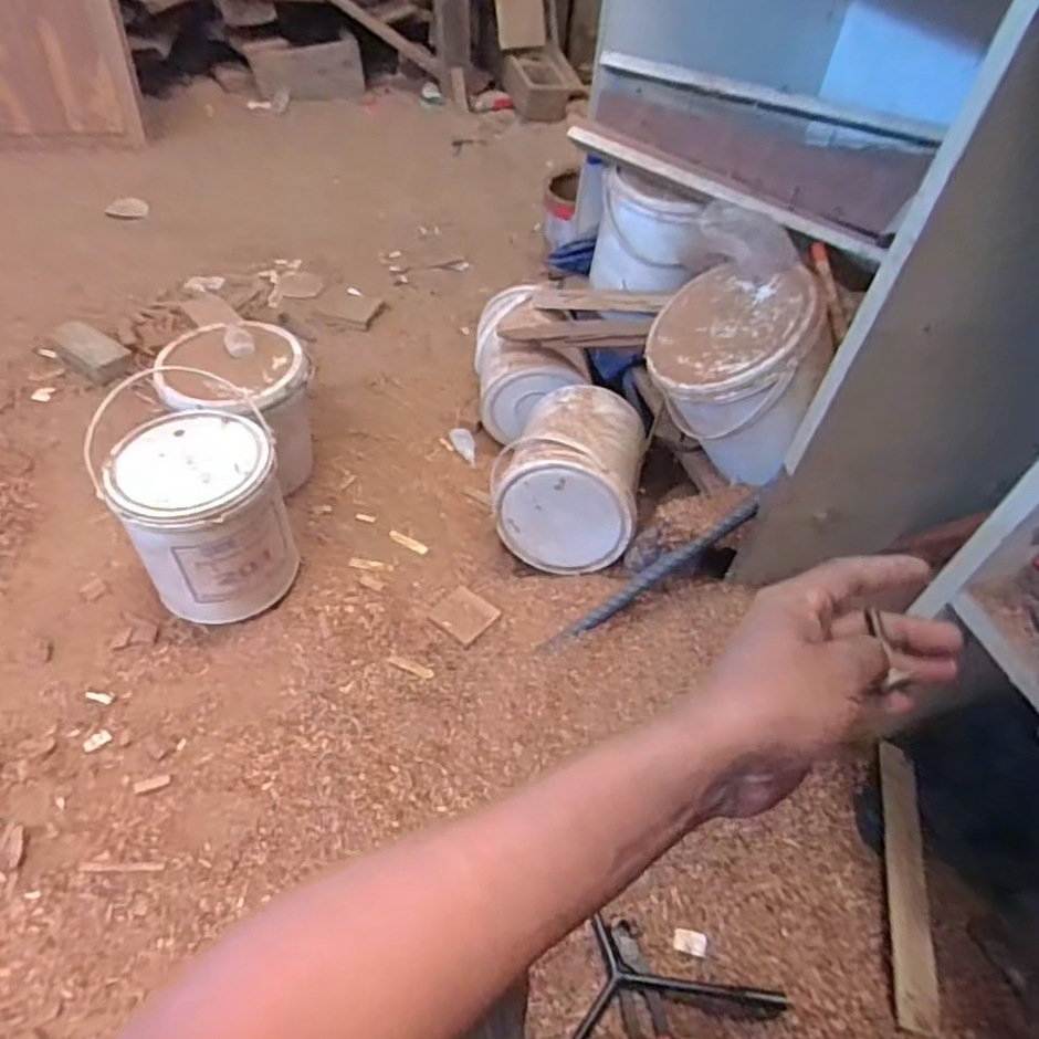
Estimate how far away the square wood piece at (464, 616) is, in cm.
89.7
